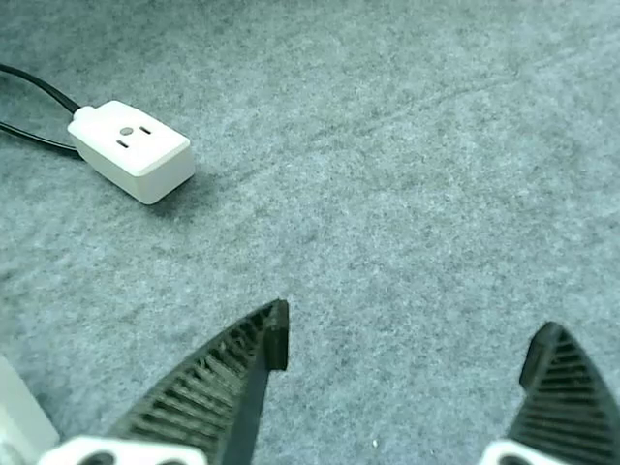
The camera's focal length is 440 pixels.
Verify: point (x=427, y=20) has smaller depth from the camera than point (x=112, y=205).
no
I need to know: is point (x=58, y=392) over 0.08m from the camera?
yes
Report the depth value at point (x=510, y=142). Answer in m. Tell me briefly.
The depth is 0.205m.
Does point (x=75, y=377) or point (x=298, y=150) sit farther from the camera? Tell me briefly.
It's point (x=298, y=150).
